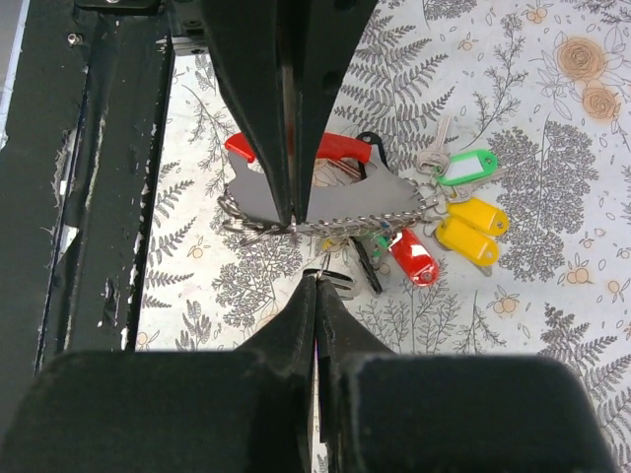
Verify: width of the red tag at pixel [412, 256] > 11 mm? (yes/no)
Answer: Yes
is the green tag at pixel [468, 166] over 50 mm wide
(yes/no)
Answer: No
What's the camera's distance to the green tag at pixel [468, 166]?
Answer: 294 mm
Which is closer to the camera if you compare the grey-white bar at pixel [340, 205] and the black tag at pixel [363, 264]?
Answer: The grey-white bar
